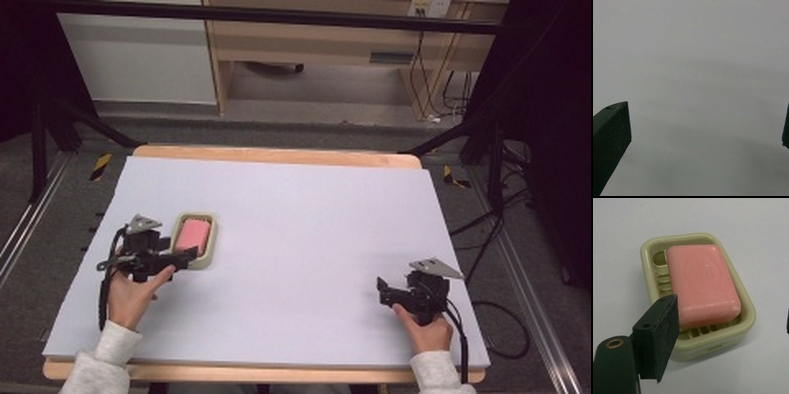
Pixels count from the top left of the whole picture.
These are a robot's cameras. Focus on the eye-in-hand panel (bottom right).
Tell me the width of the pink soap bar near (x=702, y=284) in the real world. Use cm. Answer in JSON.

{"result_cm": 5.1}

